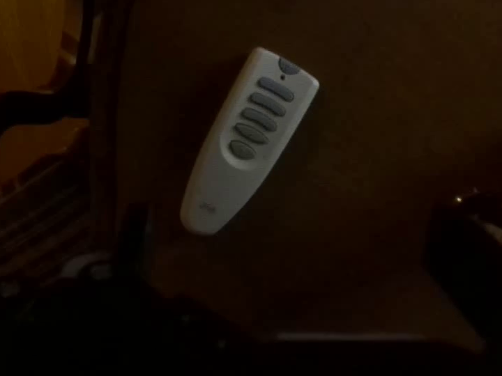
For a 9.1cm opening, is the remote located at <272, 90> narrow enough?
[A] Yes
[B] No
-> A
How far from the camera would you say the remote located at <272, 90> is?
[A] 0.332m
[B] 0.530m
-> A
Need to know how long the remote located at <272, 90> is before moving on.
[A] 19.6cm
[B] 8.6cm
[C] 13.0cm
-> C
